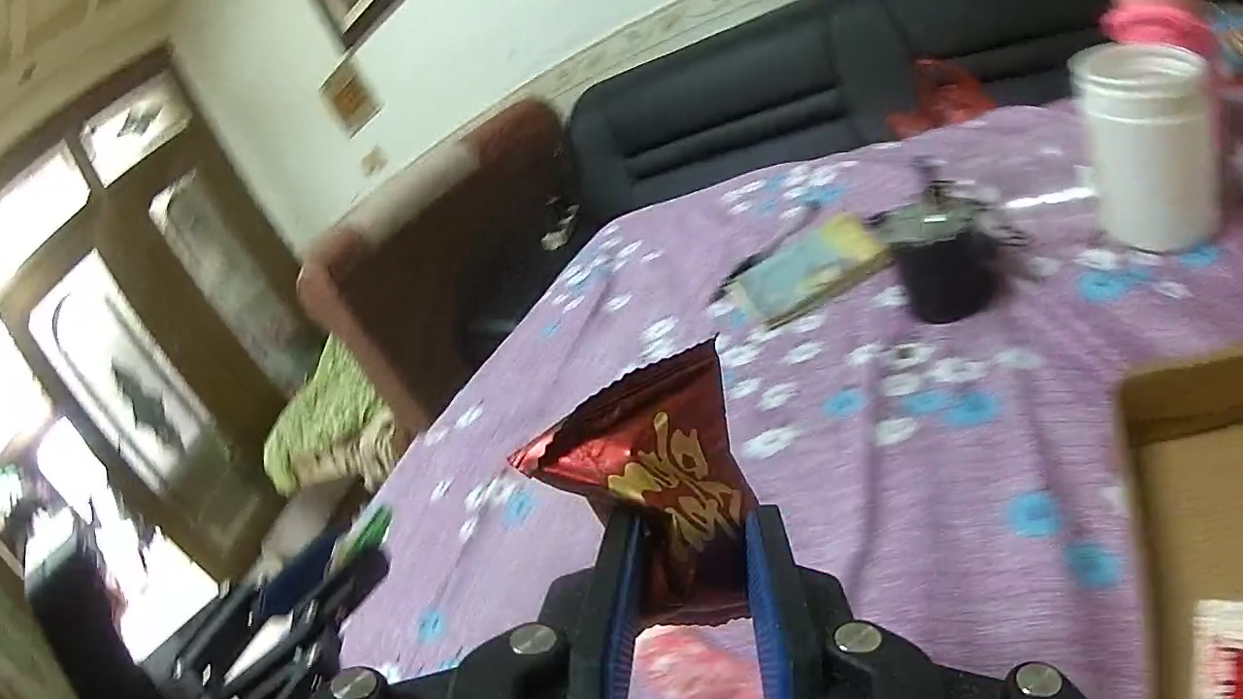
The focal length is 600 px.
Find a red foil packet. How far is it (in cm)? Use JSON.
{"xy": [667, 482], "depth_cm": 11.7}
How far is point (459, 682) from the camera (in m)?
0.067
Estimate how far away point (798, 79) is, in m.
1.264
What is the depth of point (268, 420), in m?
2.563
